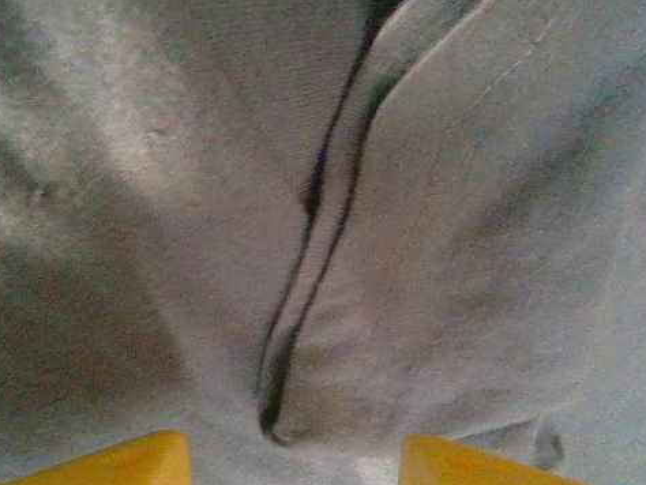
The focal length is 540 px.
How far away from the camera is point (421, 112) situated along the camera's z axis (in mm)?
100

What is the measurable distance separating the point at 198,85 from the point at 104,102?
0.014 m

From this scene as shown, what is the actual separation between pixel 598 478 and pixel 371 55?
0.228m

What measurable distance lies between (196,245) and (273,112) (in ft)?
0.083

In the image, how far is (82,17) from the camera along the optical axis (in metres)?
0.066

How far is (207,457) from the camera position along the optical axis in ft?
0.384

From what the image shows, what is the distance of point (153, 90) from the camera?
0.075 metres

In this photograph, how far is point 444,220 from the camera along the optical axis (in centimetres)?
11.7

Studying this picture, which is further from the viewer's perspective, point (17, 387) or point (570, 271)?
point (570, 271)

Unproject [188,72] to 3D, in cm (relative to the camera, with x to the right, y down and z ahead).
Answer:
(-1.9, -2.4, 7.6)

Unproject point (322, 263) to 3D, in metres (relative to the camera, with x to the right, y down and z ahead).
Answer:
(0.000, 0.004, 0.106)

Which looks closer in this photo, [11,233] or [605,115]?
[11,233]

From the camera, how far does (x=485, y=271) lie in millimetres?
133

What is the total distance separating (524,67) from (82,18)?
7.9 centimetres

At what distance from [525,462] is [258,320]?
5.19 inches

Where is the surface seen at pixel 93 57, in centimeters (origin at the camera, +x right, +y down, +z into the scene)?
(-3.0, -2.4, 6.8)

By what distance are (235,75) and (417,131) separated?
0.038m

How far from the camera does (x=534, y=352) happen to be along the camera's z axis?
16.0 centimetres

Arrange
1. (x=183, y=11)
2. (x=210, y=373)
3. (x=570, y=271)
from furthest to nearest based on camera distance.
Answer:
1. (x=570, y=271)
2. (x=210, y=373)
3. (x=183, y=11)

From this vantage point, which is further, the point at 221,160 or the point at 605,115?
the point at 605,115

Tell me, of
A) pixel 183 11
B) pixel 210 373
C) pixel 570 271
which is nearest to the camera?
pixel 183 11

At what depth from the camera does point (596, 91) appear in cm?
11.8

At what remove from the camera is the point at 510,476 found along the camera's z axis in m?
0.075
